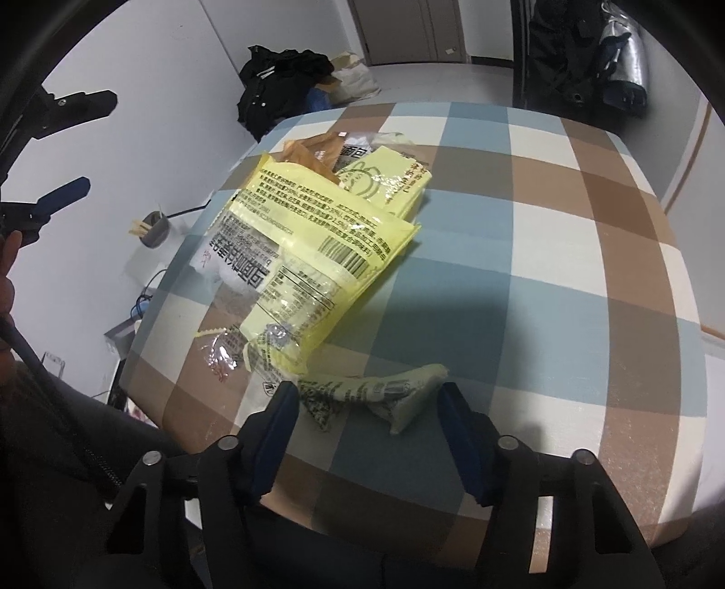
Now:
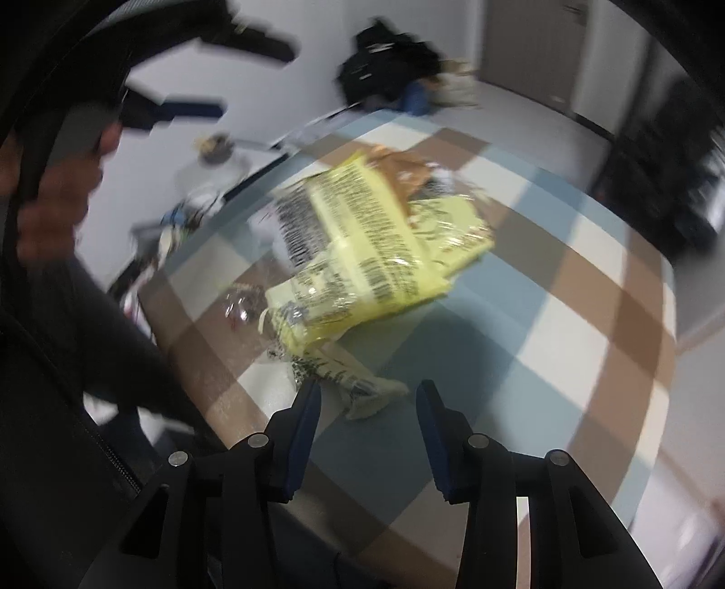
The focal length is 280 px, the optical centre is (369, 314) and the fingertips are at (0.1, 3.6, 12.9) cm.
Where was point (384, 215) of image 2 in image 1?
[317, 195]
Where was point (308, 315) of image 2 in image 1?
[292, 327]
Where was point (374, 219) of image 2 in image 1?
[309, 202]
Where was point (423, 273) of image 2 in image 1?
[385, 227]
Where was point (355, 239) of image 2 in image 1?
[302, 230]
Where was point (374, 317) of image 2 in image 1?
[360, 295]
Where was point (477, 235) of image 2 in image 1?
[413, 173]
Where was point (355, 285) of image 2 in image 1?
[324, 272]
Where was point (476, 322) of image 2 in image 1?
[457, 258]
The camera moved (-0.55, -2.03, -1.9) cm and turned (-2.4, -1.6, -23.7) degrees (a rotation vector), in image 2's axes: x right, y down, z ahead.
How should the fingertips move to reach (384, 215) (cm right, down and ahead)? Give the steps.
In image 1: (317, 195)
Lens distortion: too large to triangulate
Depth by eye ≈ 16.2 cm
Right of the camera ≈ 0.9 cm
Down from the camera ≈ -6.0 cm
Offset = (right, down, depth) - fingertips = (0.9, -6.0, 16.2) - (0.1, 3.6, 12.9) = (0.8, -9.6, 3.3) cm
Between the fingers? no
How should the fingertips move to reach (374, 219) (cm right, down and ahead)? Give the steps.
In image 1: (309, 202)
Lens distortion: too large to triangulate
Depth by eye ≈ 16.2 cm
Right of the camera ≈ 0.2 cm
Down from the camera ≈ -5.7 cm
Offset = (right, down, depth) - fingertips = (0.2, -5.7, 16.2) - (0.1, 3.6, 12.9) = (0.1, -9.3, 3.3) cm
Between the fingers? no
